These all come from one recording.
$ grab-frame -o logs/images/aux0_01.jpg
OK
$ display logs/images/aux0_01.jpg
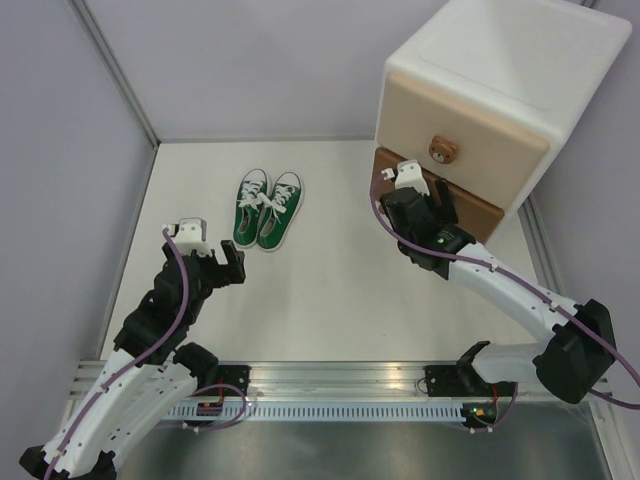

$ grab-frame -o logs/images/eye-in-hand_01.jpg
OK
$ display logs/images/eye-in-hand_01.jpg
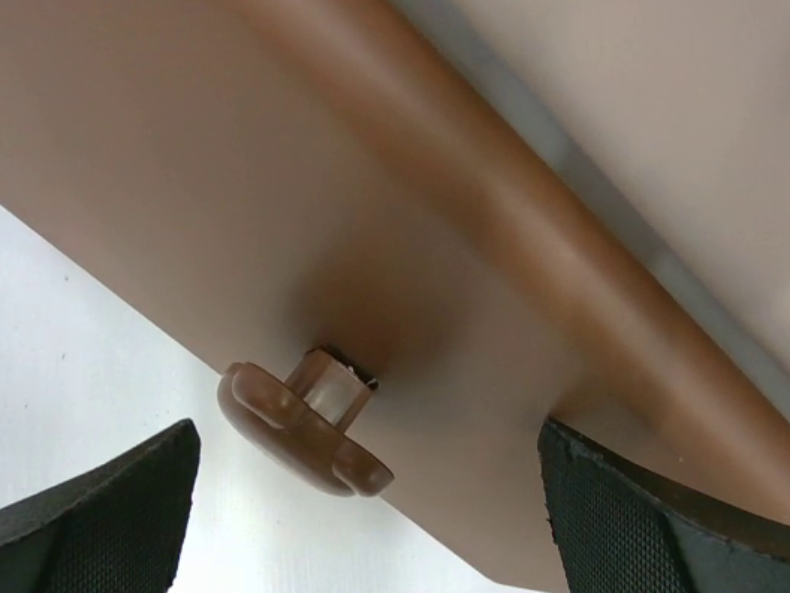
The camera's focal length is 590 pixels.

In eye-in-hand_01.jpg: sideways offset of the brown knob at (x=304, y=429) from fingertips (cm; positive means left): 1.4
